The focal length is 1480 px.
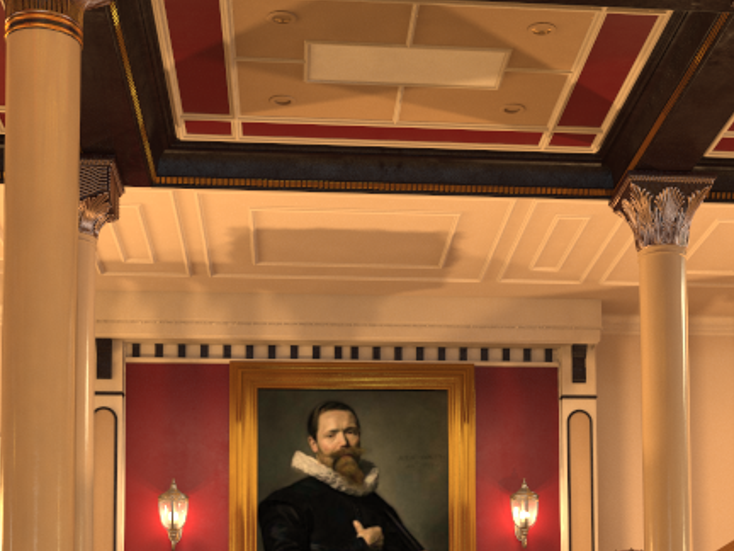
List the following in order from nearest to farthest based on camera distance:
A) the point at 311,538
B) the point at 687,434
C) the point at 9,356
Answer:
the point at 9,356
the point at 687,434
the point at 311,538

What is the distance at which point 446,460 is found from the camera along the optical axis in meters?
15.4

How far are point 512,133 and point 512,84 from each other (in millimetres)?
833

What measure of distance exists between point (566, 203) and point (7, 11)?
615 cm

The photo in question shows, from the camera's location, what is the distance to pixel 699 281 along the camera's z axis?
592 inches

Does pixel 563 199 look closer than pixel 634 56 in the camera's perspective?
No

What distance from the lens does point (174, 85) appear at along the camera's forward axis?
1045cm

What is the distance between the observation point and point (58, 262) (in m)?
7.45

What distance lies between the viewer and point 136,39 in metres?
9.69

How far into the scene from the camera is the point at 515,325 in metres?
15.5

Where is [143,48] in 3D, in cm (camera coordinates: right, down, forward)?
(-138, -134, 984)

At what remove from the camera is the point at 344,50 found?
32.7 ft

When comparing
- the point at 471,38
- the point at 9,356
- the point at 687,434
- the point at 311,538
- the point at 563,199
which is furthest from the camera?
the point at 311,538

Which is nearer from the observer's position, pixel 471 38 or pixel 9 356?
pixel 9 356

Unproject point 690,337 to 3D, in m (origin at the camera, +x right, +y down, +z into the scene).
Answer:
(3.54, 0.65, 16.23)

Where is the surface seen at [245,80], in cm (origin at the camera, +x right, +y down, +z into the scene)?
(-81, -124, 1042)

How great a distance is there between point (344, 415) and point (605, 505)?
2976 millimetres

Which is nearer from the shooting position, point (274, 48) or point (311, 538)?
point (274, 48)

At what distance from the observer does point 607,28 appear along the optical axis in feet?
31.6

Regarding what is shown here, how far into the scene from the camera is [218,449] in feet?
50.4

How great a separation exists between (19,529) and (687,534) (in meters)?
5.24

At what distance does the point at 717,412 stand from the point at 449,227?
4398 millimetres

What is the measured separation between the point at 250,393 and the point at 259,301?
936 millimetres
